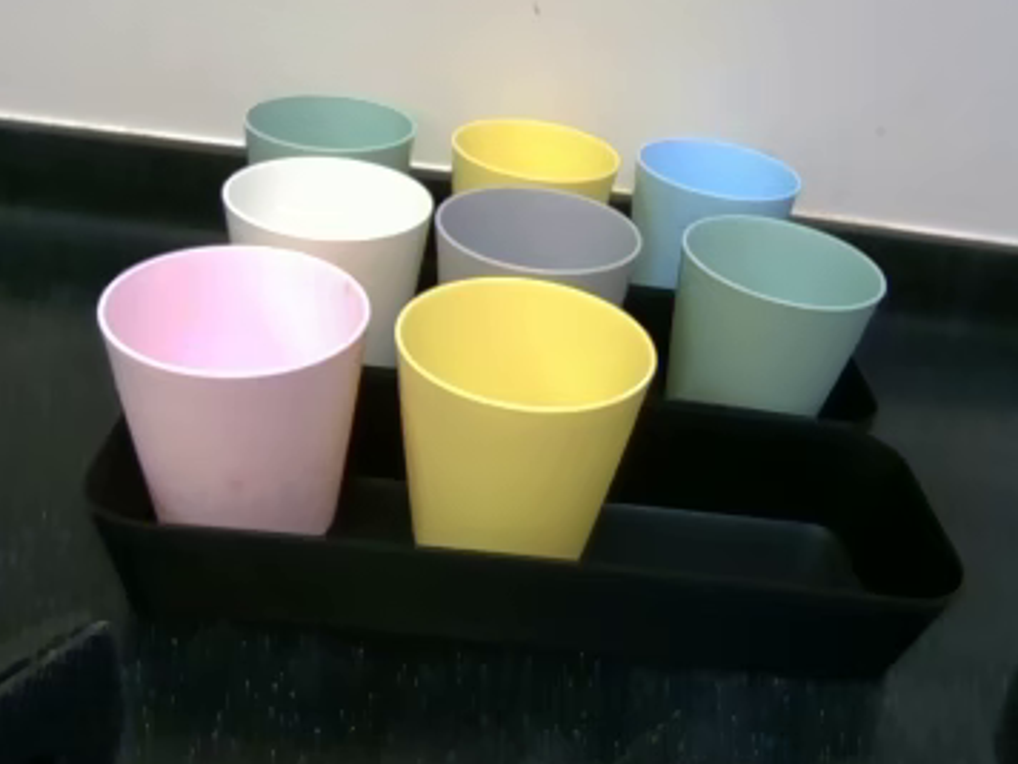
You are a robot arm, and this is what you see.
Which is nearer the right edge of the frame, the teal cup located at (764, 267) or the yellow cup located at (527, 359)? the teal cup
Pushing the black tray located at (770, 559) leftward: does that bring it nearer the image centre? yes
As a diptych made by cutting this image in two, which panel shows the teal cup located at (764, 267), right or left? right
